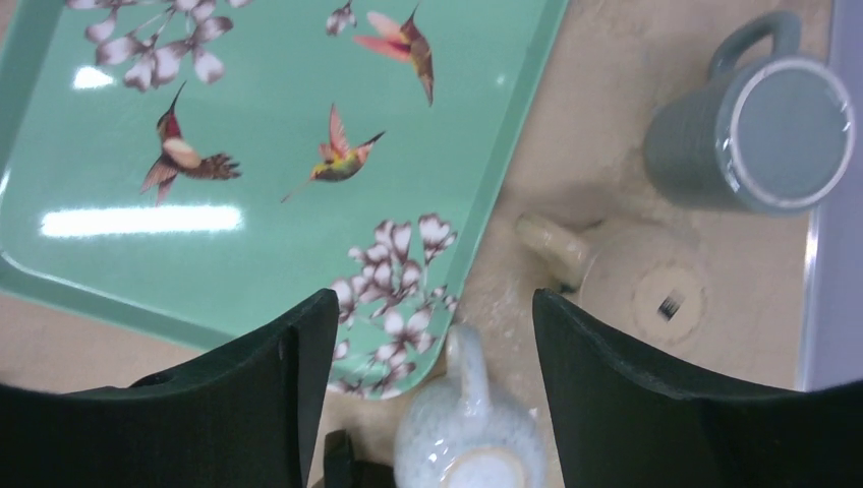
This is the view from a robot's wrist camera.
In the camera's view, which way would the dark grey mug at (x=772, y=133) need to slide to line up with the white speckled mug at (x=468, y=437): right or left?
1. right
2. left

2

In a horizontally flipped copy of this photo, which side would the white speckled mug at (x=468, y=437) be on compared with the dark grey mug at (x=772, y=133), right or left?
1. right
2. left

1

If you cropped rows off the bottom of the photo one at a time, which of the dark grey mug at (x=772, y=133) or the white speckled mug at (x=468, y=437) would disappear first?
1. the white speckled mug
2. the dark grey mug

1

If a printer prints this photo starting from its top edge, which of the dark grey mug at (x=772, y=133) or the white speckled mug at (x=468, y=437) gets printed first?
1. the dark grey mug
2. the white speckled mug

1

